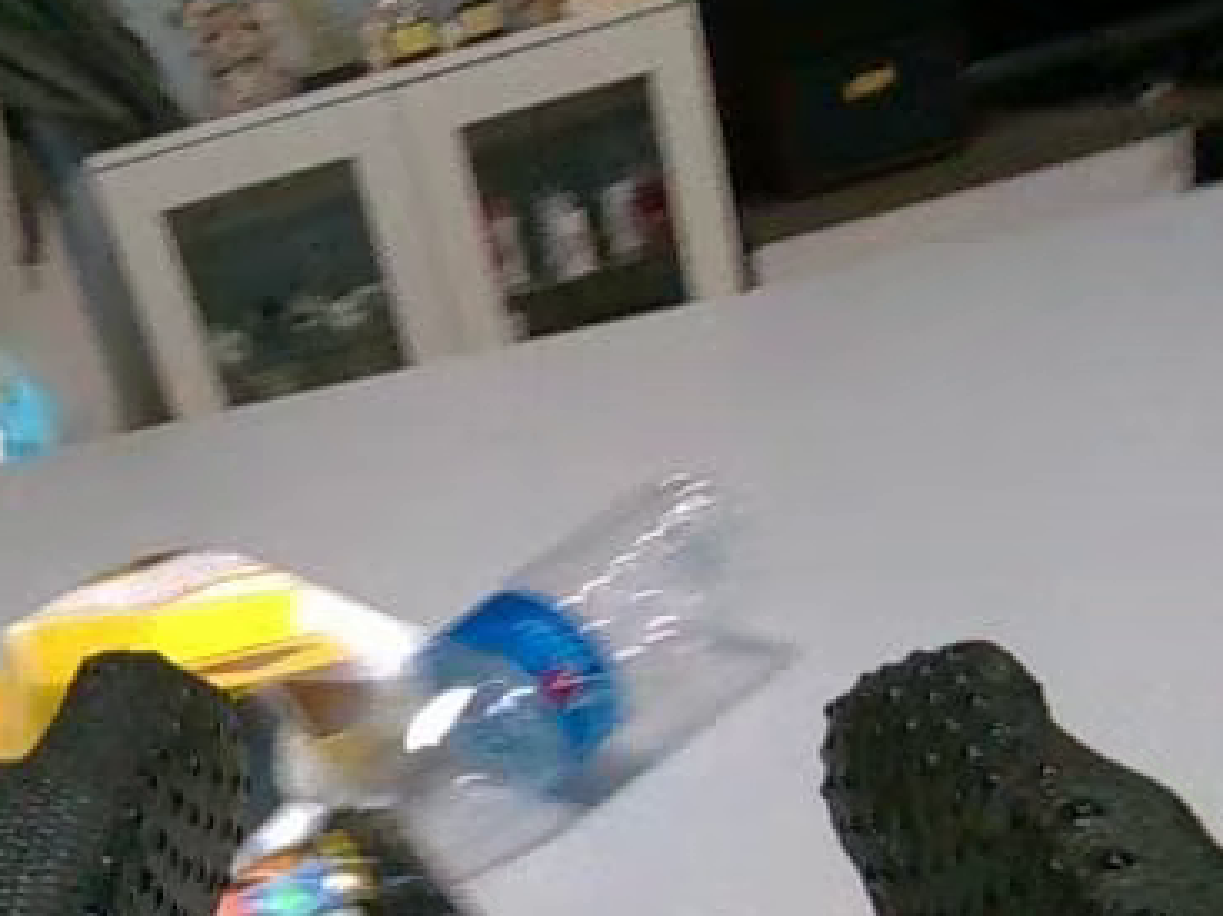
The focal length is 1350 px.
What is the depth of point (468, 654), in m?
0.31
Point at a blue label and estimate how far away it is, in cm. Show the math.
Position in the image: (511, 624)
Edge pixels: (479, 602), (614, 727)
Apparent size = √((614 - 479)² + (727 - 602)²) = 184 px
Real size ≈ 4.3 cm
Distance = focal length × real size / apparent size = 1350 × 4.3 / 184 = 31.5 cm
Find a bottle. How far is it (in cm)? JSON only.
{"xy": [578, 647], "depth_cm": 30.9}
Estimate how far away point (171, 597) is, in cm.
34.7
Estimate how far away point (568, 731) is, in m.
0.31
